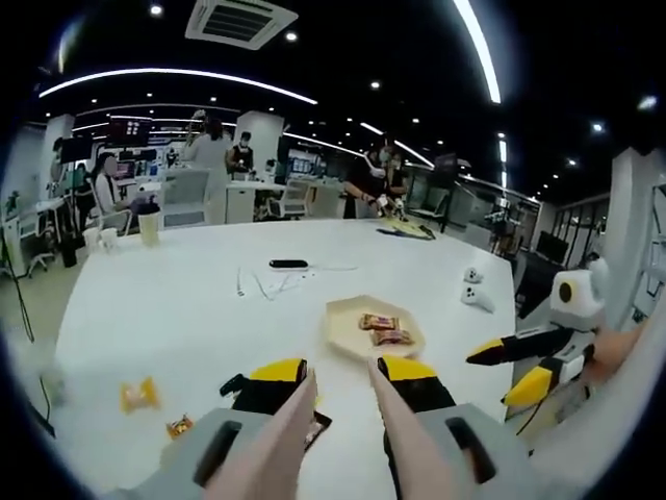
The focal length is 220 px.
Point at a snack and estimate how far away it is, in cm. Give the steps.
Position in the image: (370, 322)
Edges: (359, 321), (398, 321)
Apparent size = 398 − 359 = 39 px
True size ≈ 8.3 cm
Distance = focal length × true size / apparent size = 220 × 8.3 / 39 = 46.8 cm
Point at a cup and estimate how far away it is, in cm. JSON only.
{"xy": [149, 231], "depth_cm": 52.6}
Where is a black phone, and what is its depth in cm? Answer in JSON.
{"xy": [283, 265], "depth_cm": 63.9}
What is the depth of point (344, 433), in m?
0.22
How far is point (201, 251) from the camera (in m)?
0.63
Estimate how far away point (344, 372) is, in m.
0.33
